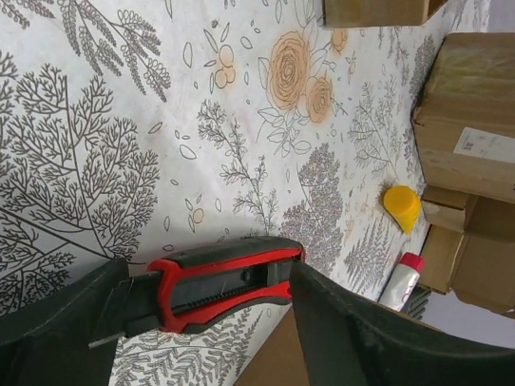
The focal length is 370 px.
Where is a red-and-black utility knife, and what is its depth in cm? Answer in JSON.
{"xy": [188, 289], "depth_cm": 15.7}
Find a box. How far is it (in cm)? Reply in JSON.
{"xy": [469, 113], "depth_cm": 33.1}
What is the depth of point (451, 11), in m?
0.365
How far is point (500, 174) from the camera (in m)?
0.383
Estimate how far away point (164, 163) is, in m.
0.153
